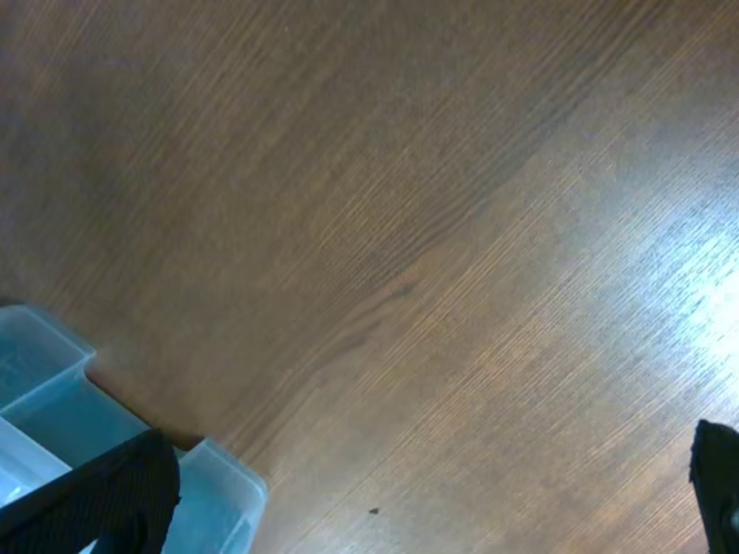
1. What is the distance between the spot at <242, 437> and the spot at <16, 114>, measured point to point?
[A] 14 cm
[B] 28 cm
B
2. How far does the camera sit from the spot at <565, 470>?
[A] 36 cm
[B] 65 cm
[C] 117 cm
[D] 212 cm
A
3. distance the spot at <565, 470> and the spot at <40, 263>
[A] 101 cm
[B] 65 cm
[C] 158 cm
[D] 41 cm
D
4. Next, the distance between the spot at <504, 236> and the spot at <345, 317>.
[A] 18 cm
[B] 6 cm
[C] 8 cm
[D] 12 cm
D
